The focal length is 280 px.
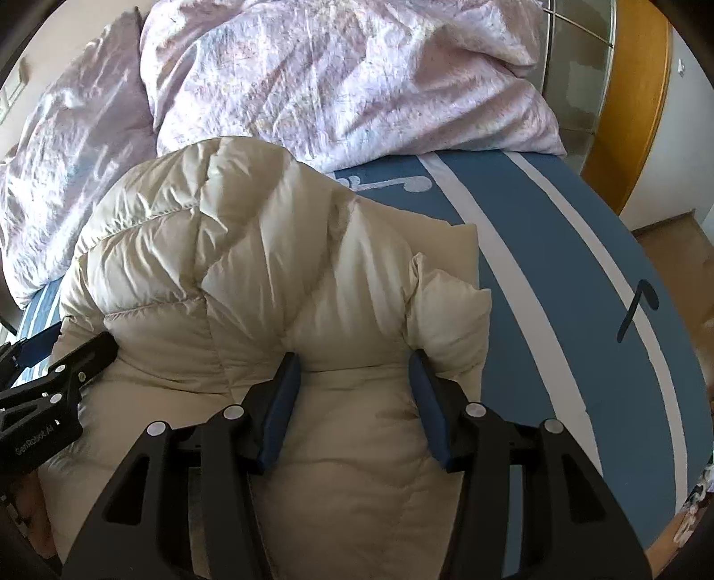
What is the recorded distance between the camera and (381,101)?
23.5 centimetres

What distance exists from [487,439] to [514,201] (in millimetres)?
260

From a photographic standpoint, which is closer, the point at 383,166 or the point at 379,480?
the point at 379,480

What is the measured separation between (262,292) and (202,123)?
28.0 cm

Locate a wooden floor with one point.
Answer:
[670,250]

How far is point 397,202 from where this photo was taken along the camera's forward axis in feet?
0.831

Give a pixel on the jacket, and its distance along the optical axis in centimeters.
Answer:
(260,275), 9.9 centimeters

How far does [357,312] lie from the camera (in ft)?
0.336

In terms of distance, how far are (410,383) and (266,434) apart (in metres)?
0.061

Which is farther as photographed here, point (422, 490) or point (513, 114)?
point (513, 114)

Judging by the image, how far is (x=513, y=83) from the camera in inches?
9.35

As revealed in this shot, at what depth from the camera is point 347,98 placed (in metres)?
0.238

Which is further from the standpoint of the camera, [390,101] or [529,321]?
[390,101]

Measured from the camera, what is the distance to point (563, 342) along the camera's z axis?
0.508 feet

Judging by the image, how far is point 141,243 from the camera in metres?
0.097

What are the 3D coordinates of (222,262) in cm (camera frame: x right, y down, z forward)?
(-5.1, -1.1, 9.7)

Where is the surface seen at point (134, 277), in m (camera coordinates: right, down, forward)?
(-0.099, -0.005, 0.094)

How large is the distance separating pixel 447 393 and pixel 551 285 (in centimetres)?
16.5

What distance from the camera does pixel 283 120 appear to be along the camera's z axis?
0.253m
